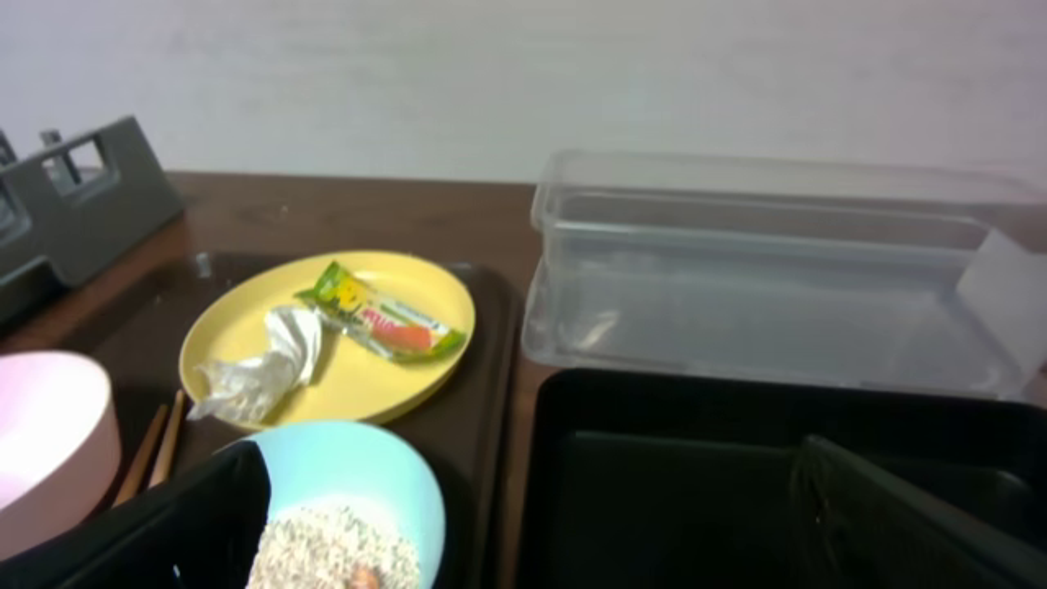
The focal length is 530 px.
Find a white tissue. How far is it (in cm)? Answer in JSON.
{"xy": [252, 382], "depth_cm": 28.5}
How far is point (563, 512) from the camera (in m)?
0.259
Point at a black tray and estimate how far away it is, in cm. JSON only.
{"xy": [656, 509], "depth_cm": 26.1}
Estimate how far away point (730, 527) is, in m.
0.252
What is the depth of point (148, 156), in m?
0.503
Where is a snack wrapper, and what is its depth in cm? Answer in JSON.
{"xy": [404, 336], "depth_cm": 35.4}
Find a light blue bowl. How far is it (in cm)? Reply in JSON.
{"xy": [329, 457], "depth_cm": 24.9}
